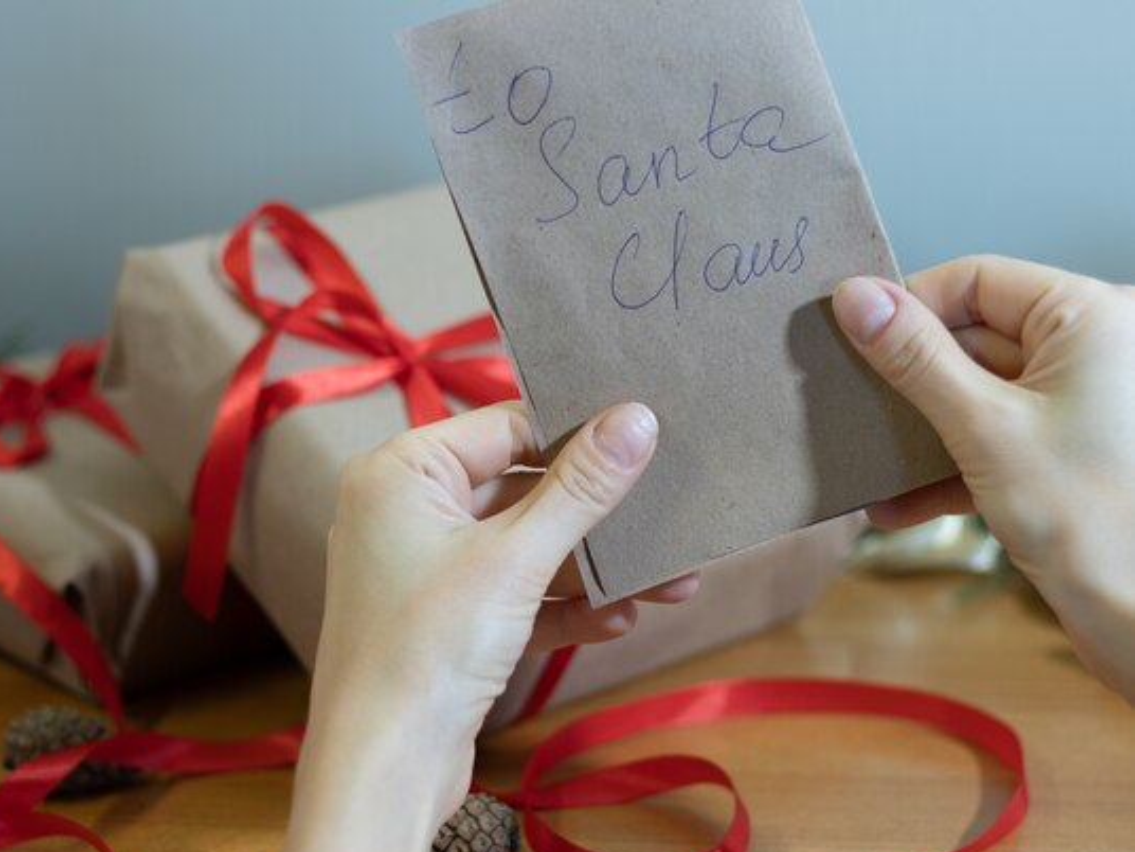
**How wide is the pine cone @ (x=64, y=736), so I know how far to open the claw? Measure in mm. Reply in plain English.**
The width across the pine cone @ (x=64, y=736) works out to 31 millimetres.

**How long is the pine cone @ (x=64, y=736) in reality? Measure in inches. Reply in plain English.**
Along its longest axis, the pine cone @ (x=64, y=736) measures 1.9 inches.

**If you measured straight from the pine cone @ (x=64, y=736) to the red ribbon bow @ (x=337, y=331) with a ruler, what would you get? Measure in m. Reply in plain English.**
A string stretched from the pine cone @ (x=64, y=736) to the red ribbon bow @ (x=337, y=331) would measure 0.182 metres.

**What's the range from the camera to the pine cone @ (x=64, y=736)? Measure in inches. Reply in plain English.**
The camera sees the pine cone @ (x=64, y=736) at a depth of 36.5 inches.

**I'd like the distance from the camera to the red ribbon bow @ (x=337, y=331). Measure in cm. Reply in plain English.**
From the viewpoint of this photo, the red ribbon bow @ (x=337, y=331) is 95.1 centimetres away.

